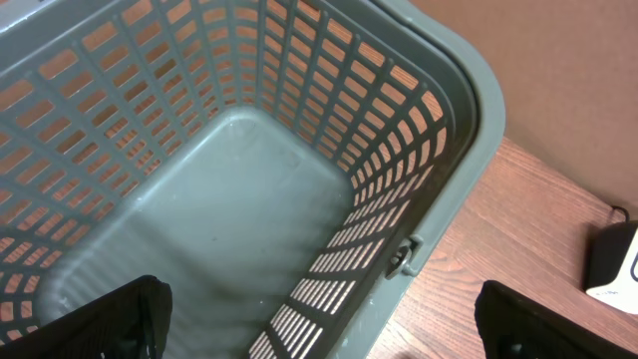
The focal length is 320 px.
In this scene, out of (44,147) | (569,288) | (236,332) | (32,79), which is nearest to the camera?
(32,79)

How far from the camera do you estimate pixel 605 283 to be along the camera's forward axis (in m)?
0.460

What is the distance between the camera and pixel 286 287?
410 millimetres

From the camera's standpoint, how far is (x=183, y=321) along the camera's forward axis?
38.2 cm

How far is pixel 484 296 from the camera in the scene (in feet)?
0.301

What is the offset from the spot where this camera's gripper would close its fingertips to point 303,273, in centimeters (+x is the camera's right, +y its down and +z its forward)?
(-2.0, 8.7, 32.2)

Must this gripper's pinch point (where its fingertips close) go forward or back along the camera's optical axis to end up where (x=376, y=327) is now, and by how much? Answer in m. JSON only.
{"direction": "forward", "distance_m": 0.073}

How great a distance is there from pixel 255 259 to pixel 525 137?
0.502 m

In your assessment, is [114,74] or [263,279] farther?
[263,279]

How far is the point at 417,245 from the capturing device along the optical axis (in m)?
0.180

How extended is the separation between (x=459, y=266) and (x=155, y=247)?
1.380 feet

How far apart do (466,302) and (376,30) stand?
398 mm

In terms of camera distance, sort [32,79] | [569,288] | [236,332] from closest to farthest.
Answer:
[32,79]
[236,332]
[569,288]

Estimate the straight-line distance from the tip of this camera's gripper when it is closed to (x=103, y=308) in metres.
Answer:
0.053

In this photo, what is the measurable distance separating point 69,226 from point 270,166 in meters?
0.241

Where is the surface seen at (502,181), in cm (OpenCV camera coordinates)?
(30.7, 0.3, 54.1)

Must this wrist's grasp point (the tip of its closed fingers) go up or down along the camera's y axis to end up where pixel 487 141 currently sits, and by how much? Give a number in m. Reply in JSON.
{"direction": "up", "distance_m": 0.058}

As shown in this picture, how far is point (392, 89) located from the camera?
0.310m

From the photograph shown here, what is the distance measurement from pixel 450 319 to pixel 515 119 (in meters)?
0.356

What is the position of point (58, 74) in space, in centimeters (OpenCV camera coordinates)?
(-19.2, -7.8, 23.5)

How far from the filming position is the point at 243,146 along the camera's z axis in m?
0.461

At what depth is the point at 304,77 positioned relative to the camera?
1.165ft

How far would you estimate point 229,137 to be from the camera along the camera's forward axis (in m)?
0.461

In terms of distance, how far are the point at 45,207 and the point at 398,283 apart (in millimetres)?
346

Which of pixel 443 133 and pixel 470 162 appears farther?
pixel 443 133

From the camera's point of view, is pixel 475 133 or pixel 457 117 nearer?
pixel 475 133

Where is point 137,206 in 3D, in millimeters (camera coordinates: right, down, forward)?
(-232, 34, 409)
